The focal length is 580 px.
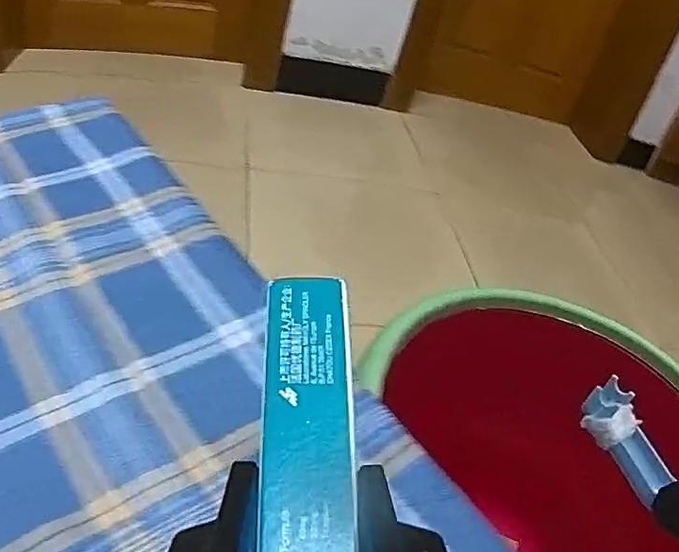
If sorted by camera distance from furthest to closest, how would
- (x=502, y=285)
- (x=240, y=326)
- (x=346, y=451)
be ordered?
1. (x=502, y=285)
2. (x=240, y=326)
3. (x=346, y=451)

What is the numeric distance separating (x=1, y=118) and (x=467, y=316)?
1.121 feet

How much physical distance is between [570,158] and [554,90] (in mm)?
342

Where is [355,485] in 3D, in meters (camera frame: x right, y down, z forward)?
(0.003, 0.039, 0.103)

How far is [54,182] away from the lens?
11.92 inches

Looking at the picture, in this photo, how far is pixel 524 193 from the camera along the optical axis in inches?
66.38

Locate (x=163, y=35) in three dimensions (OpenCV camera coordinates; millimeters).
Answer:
(-577, -820, 1772)

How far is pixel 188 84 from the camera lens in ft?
5.53

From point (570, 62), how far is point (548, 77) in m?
0.11

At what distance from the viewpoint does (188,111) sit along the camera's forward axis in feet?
5.09

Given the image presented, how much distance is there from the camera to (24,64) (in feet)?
5.27

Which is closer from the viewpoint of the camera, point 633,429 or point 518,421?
point 633,429

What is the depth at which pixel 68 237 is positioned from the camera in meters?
0.27

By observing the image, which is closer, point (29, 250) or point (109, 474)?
point (109, 474)

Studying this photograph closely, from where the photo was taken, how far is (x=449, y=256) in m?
1.33

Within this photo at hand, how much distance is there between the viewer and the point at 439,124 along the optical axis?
1.88m

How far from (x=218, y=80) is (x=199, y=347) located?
5.477 feet

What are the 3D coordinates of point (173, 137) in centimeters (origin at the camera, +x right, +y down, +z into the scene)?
(-42.7, -36.7, 143.9)

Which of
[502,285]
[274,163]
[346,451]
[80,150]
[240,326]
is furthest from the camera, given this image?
[274,163]

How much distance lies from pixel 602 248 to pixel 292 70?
1.07 meters

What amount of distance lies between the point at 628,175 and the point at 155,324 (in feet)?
7.45

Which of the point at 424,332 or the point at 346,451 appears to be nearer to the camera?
the point at 346,451

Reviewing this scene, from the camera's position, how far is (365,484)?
0.11m
